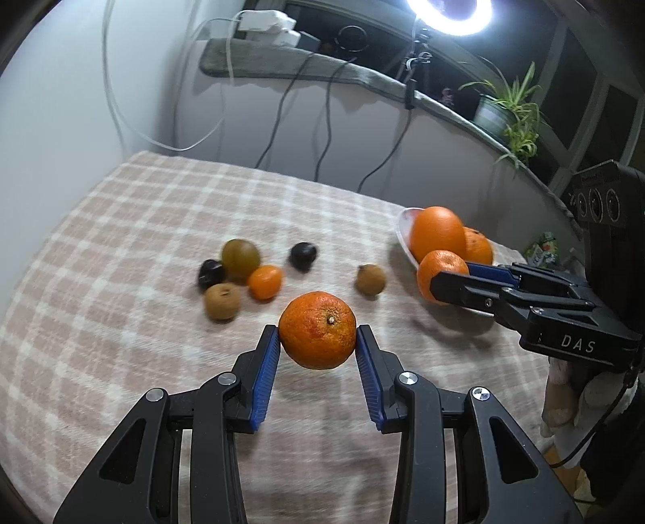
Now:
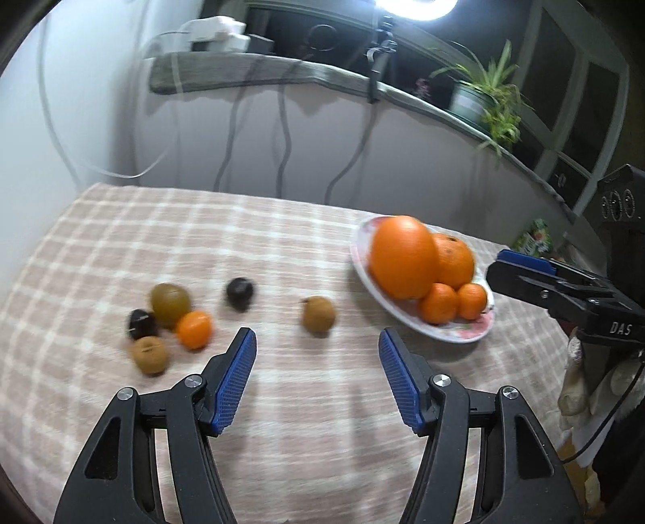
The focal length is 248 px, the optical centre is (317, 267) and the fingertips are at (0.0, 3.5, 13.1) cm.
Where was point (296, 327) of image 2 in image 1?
[350, 289]
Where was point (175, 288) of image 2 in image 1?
[248, 243]
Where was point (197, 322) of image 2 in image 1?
[270, 275]
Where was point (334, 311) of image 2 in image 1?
[385, 278]
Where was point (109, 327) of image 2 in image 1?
[173, 276]
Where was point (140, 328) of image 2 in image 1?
[212, 277]
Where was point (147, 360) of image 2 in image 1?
[222, 304]
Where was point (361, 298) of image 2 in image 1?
[400, 274]
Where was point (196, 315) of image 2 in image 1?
[268, 269]
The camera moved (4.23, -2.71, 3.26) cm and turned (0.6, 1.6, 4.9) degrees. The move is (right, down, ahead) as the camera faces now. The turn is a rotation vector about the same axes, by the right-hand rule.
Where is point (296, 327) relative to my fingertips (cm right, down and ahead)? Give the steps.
In image 1: (350, 289)
Lens distortion: small
Without the rotation = (350, 289) rotated by (-0.6, -1.6, -4.9) degrees = (345, 289)
Shift in x = 345 − 296 = 49 px
Pixels from centre = 345 − 317 = 28 px
Depth = (focal length × move right − pixels from centre × move ahead) / shift = (248 × 4.23 − 28 × 3.26) / 49 = (1049.04 − 91.28) / 49 = 957.76 / 49 = 19.5 cm
Right of the camera = (x − centre x) × depth / focal length = (296 − 317) × 19.5 / 248 = -1.7 cm
Down from the camera = (y − centre y) × depth / focal length = (327 − 267) × 19.5 / 248 = 4.7 cm
Offset = (right, down, depth) − fingertips = (-1.7, 4.7, 19.5) − (0.0, 3.5, 13.1) = (-1.7, 1.2, 6.4) cm
Between the fingers? no
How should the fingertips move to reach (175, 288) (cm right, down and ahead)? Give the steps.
In image 1: (248, 243)
Lens distortion: too large to triangulate
Depth by eye ≈ 15.9 cm
Right of the camera ≈ -10.3 cm
Down from the camera ≈ 1.5 cm
Offset = (right, down, depth) − fingertips = (-10.3, 1.5, 15.9) − (0.0, 3.5, 13.1) = (-10.3, -2.0, 2.8) cm
Between the fingers? no
